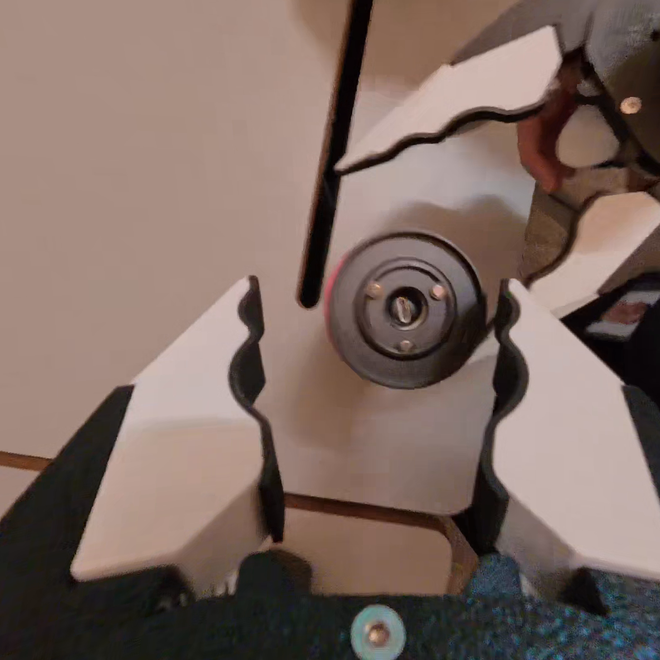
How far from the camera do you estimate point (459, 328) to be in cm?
15.2

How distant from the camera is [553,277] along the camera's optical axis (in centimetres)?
17.7

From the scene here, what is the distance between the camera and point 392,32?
1.180 ft

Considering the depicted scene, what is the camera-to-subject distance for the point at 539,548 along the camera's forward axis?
0.06 meters

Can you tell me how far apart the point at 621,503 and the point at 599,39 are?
0.17 m

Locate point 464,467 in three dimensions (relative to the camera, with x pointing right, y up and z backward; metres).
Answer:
(0.119, -0.118, -0.378)

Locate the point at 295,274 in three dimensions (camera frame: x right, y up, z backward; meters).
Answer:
(-0.025, 0.046, -0.374)

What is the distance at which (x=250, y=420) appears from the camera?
8.5 centimetres

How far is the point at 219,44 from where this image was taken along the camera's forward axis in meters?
0.37

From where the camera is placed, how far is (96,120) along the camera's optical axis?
377 millimetres

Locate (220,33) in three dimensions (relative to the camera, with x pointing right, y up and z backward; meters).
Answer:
(-0.083, 0.237, -0.368)

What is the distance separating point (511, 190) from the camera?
35.8 centimetres

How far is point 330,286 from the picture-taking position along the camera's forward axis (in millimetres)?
157
